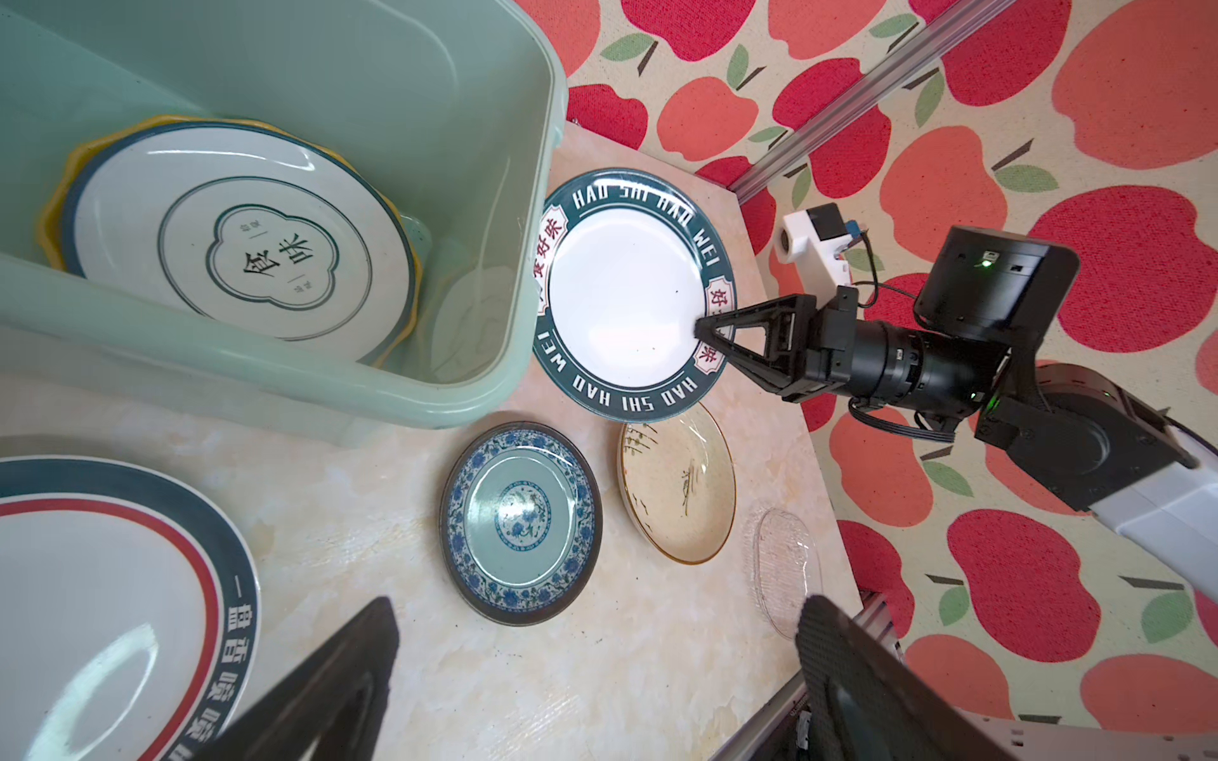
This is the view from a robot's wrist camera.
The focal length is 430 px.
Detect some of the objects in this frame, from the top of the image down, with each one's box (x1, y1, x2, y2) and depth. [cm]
- beige oval dish: [619, 403, 737, 564], 48.6 cm
- blue floral plate: [440, 422, 602, 626], 36.3 cm

